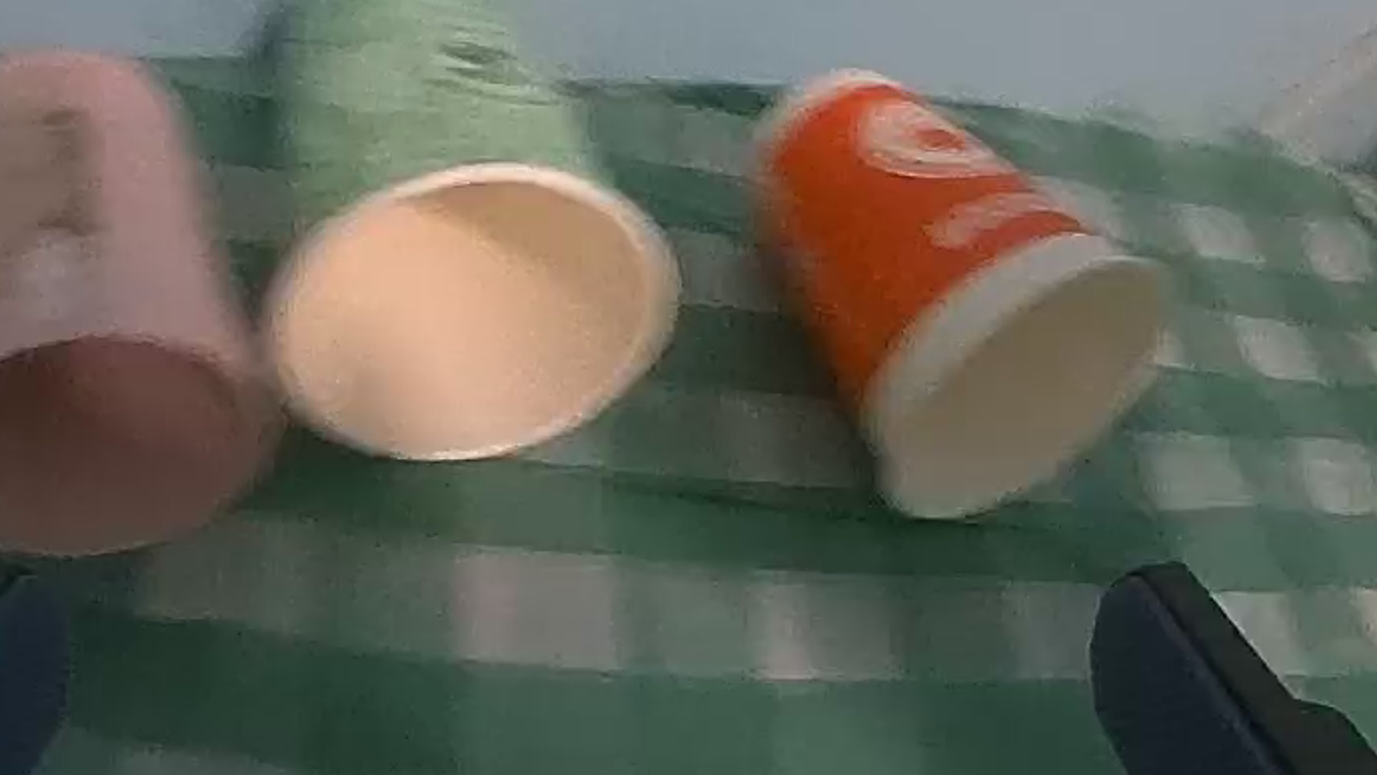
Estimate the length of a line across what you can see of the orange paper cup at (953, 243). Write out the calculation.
True size ≈ 12.3 cm
Opposite edges: (874, 74), (1060, 472)
Size in pixels = √((1060 - 874)² + (472 - 74)²) = 439 px
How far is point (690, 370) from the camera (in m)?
0.328
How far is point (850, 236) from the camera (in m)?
0.308
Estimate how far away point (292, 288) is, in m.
0.245
